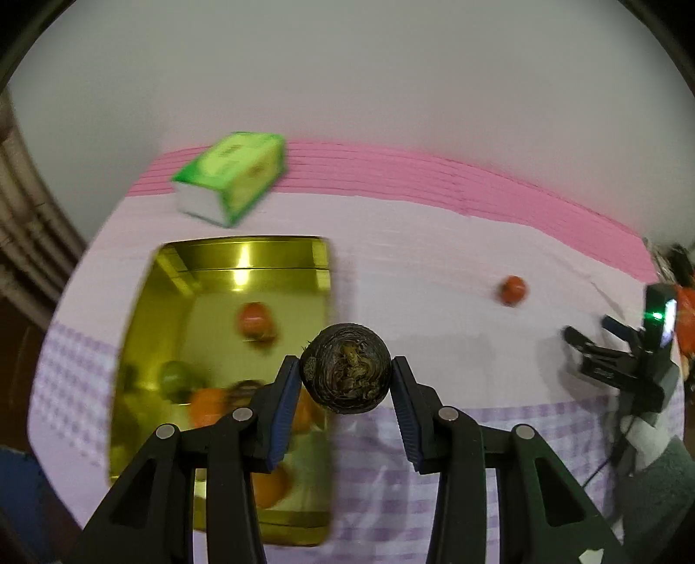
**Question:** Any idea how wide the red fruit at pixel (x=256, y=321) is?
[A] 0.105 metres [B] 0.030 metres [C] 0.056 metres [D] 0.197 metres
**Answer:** B

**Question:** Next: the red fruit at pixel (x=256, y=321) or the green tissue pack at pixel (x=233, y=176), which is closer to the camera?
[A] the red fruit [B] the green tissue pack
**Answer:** A

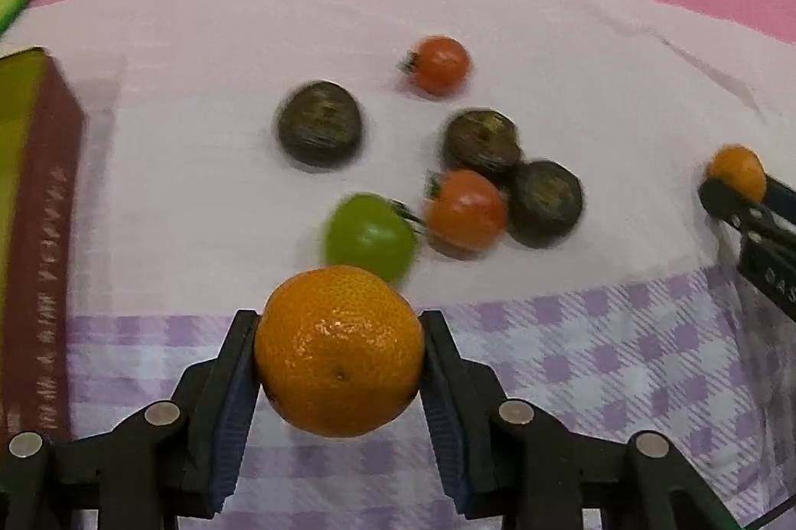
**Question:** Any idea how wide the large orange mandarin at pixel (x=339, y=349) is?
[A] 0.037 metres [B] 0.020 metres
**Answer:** A

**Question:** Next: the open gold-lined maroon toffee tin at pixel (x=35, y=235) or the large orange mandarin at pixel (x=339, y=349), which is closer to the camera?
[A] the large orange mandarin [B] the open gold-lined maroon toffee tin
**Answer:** A

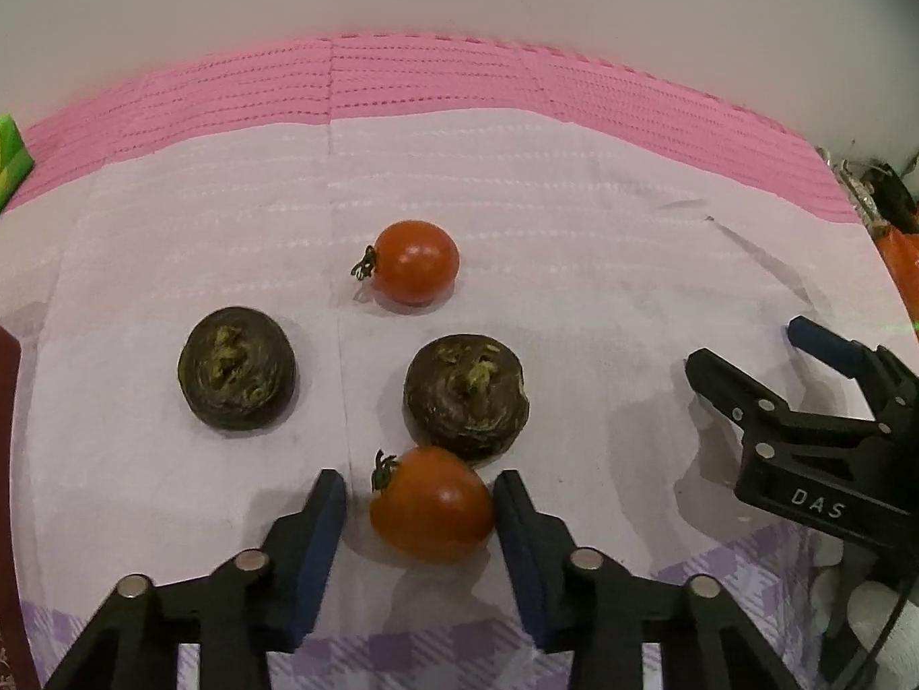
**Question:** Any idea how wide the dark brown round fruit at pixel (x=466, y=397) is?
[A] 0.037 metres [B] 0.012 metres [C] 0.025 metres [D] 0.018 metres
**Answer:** A

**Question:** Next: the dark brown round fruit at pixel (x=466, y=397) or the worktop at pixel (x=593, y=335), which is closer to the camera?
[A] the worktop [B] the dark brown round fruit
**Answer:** B

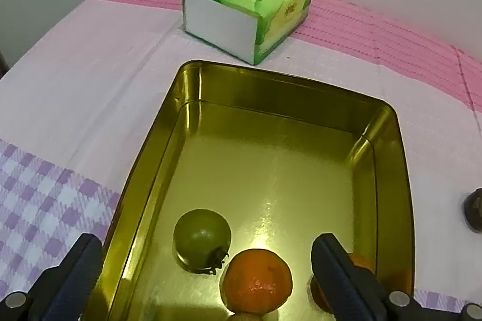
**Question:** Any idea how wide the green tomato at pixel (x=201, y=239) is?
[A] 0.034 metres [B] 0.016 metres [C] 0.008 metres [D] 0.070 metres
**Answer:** A

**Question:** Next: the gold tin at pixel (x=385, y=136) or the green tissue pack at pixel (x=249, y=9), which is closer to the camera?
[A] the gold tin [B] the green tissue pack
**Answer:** A

